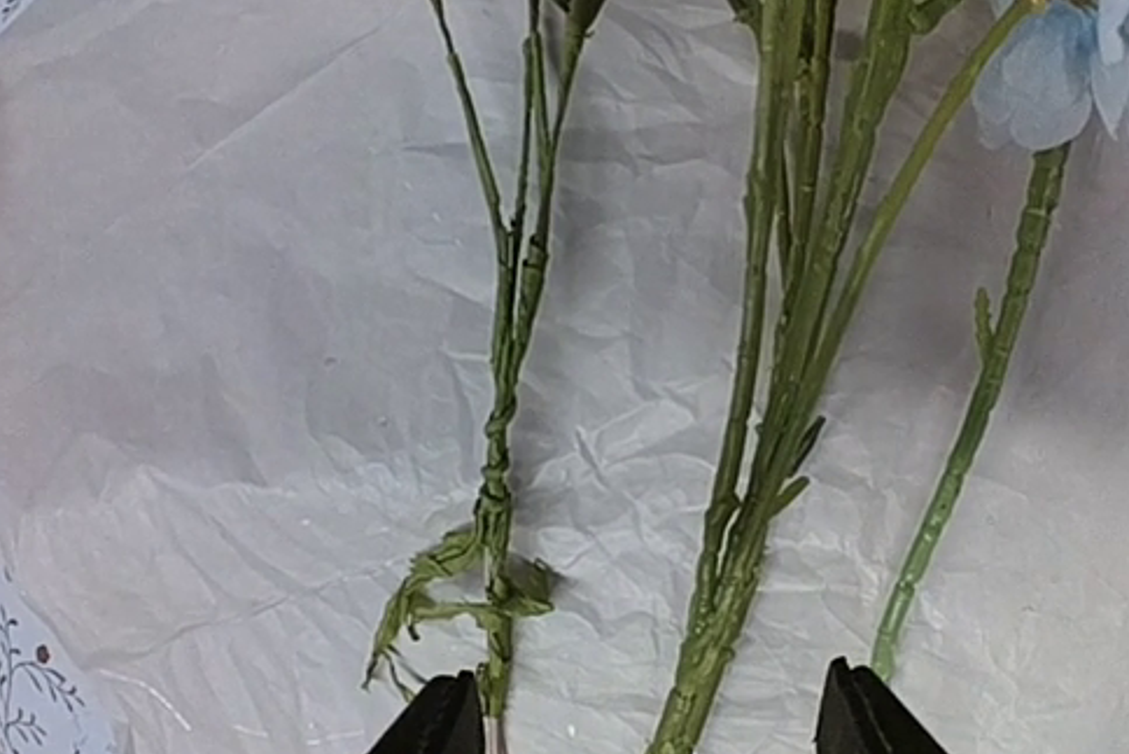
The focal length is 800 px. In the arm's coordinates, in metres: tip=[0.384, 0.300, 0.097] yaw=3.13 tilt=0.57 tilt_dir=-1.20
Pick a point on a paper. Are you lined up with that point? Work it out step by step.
Paper: at (218, 213)
Going straight down, the gripper lands at: (727, 570)
Gap right in the image: about -0.148 m
Gap up in the image: about 0.091 m
Image right, in the arm's axes = (cos(yaw), sin(yaw)) = (cos(3.13), sin(3.13)) = (-1.000, 0.012)
Image up, in the arm's axes = (-sin(yaw), cos(yaw)) = (-0.012, -1.000)
Move = gap right * image right + gap up * image up = -0.148 * (-1.000, 0.012) + 0.091 * (-0.012, -1.000) = (0.147, -0.093) m
New position = tip + move = (0.384, 0.300) + (0.147, -0.093) = (0.531, 0.207) m
Distance to move = sqrt(0.147^2 + (-0.093)^2) = 0.174 m
Lined up (within 0.02 m)? 0.174 >= 0.02, so no
